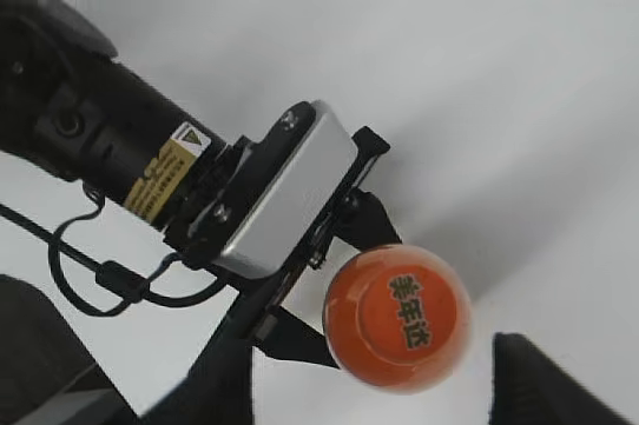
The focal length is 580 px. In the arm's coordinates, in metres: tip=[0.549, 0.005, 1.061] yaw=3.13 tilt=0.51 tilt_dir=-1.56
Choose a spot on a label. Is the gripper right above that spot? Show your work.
Label: pixel (150, 193)
Where the gripper would land: (373, 359)
Offset right in the picture ≈ -0.102 m
Offset up in the picture ≈ 0.069 m
Picture right, in the arm's axes = (cos(yaw), sin(yaw)) = (cos(3.13), sin(3.13)) = (-1.000, 0.012)
Picture up, in the arm's axes = (-sin(yaw), cos(yaw)) = (-0.012, -1.000)
Move = offset right * picture right + offset up * picture up = -0.102 * (-1.000, 0.012) + 0.069 * (-0.012, -1.000) = (0.101, -0.070) m
Target = tip + move = (0.549, 0.005) + (0.101, -0.070) = (0.650, -0.065) m
Length of the move = sqrt(0.101^2 + (-0.070)^2) = 0.123 m
Lined up (within 0.02 m)? 0.123 >= 0.02, so no
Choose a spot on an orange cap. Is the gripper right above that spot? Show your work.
Orange cap: pixel (396, 305)
Where the gripper would land: (373, 359)
Offset right in the picture ≈ 0.007 m
Offset up in the picture ≈ 0.016 m
Picture right, in the arm's axes = (cos(yaw), sin(yaw)) = (cos(3.13), sin(3.13)) = (-1.000, 0.012)
Picture up, in the arm's axes = (-sin(yaw), cos(yaw)) = (-0.012, -1.000)
Move = offset right * picture right + offset up * picture up = 0.007 * (-1.000, 0.012) + 0.016 * (-0.012, -1.000) = (-0.007, -0.016) m
Target = tip + move = (0.549, 0.005) + (-0.007, -0.016) = (0.542, -0.011) m
Length of the move = sqrt((-0.007)^2 + (-0.016)^2) = 0.017 m
Lined up (within 0.02 m)? 0.017 < 0.02, so yes
